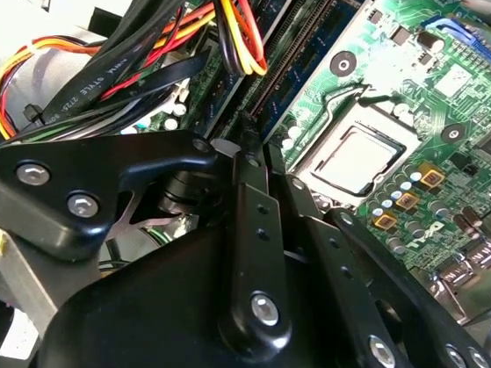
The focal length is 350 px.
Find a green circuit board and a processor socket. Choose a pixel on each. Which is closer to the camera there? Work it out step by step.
Green circuit board: at (438, 59), depth ≈ 15.6 cm
Processor socket: at (359, 155), depth ≈ 17.9 cm
Compare the depths: 15.6 < 17.9
Closer: green circuit board
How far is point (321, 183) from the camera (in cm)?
18.8
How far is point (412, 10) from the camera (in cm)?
14.4
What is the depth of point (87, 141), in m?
0.089
